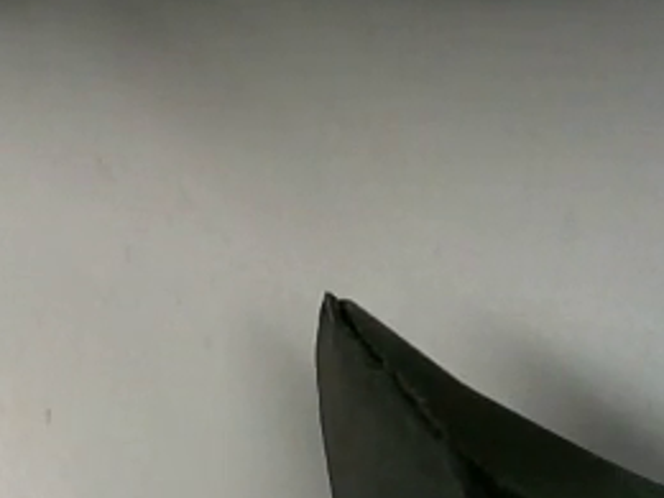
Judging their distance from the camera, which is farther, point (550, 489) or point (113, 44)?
point (113, 44)

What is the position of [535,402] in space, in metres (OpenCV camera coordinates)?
(0.039, 0.030, 0.210)

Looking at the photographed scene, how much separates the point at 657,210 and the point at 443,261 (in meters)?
0.045

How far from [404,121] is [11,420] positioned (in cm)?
16.8

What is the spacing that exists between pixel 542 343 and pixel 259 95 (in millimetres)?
92

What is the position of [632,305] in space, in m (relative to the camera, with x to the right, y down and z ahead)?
(0.055, 0.010, 0.199)

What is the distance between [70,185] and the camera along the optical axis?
29.5 centimetres

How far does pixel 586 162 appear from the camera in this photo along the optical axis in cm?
20.4

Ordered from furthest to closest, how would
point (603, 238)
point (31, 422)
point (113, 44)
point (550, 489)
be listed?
point (31, 422) > point (113, 44) > point (603, 238) > point (550, 489)

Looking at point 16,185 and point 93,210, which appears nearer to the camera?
point 93,210

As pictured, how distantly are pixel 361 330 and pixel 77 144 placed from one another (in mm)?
186

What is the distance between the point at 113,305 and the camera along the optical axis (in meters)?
0.283

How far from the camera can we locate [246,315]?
9.98 inches

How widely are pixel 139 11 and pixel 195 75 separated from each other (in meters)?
0.030

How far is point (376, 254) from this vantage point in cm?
23.1

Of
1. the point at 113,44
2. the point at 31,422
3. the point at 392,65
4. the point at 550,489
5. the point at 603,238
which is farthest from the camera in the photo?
the point at 31,422

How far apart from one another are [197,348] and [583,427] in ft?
0.336

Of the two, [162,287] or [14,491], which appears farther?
[14,491]

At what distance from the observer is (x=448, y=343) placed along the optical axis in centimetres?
22.1

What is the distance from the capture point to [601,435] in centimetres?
20.2

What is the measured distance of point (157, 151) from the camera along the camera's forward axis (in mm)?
273

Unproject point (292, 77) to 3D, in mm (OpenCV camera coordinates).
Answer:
(-10, -42, 245)

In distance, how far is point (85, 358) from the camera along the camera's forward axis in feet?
0.953
